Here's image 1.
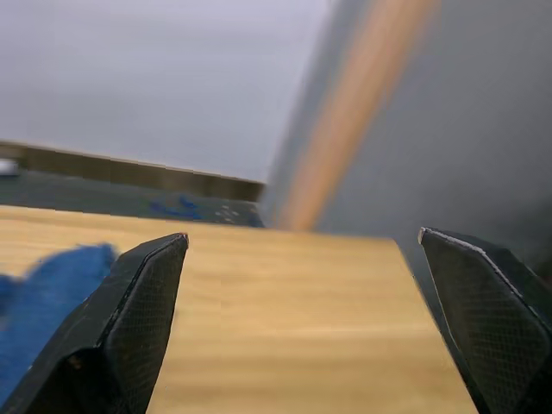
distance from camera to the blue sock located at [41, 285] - 0.213m
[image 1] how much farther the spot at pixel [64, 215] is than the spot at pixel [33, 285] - 0.043m
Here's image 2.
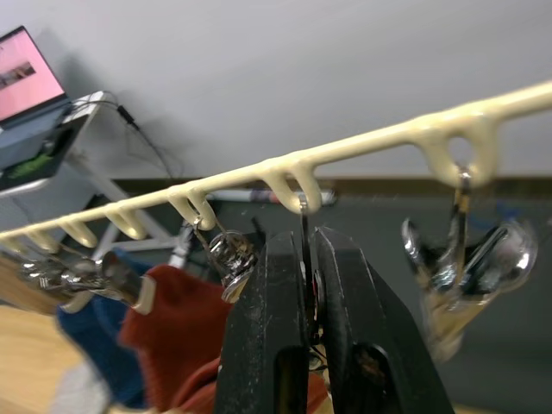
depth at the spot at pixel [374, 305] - 0.066m
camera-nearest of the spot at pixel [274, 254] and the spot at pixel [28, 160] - the spot at pixel [274, 254]
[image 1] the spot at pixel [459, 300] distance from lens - 0.082m
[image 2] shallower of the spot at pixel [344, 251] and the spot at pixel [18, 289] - the spot at pixel [344, 251]
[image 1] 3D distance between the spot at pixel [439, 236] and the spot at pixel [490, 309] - 0.028m
